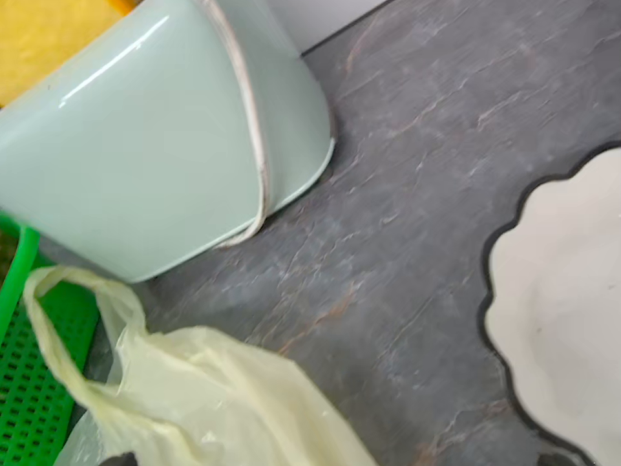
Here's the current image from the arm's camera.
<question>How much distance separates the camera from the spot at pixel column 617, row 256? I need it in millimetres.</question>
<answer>Approx. 199 millimetres.</answer>
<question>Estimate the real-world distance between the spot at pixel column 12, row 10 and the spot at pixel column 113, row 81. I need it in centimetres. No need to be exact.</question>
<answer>Approx. 6 centimetres.</answer>
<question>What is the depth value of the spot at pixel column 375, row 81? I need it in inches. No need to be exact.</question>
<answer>Approx. 15 inches.</answer>
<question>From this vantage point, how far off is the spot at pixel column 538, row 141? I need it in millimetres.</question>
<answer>Approx. 265 millimetres.</answer>
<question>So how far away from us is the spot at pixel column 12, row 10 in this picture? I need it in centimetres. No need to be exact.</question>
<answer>Approx. 24 centimetres.</answer>
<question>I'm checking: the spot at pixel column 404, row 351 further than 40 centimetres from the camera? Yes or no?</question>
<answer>No.</answer>
